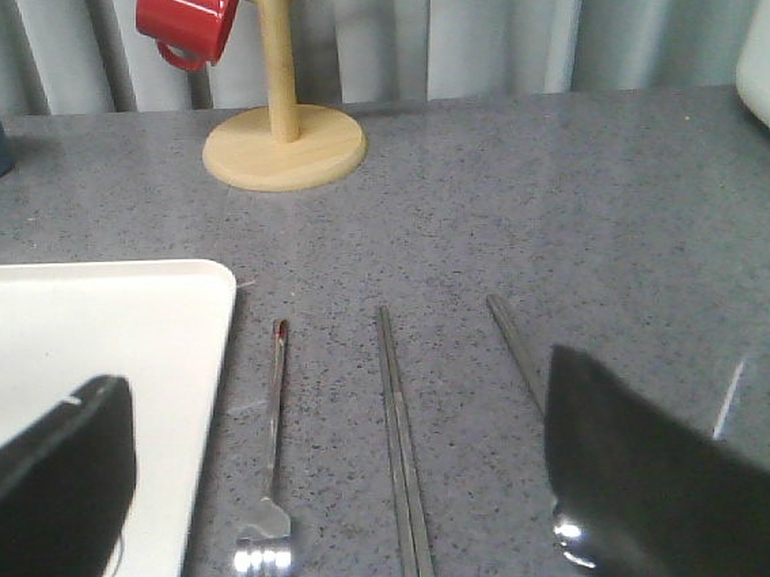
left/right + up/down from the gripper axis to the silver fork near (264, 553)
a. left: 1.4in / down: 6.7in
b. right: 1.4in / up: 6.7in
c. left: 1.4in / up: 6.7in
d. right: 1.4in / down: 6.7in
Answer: a. left: 1.4in / down: 6.7in
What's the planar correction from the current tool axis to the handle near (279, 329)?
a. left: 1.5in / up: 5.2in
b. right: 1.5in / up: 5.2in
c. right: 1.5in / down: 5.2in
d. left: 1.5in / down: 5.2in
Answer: d. left: 1.5in / down: 5.2in
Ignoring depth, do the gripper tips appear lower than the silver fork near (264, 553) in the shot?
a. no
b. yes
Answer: a. no
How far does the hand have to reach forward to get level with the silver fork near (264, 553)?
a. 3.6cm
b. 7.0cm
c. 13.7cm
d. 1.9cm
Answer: c. 13.7cm
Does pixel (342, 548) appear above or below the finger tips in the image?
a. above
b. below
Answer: b. below
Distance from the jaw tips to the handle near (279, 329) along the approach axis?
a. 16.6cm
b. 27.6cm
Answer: b. 27.6cm
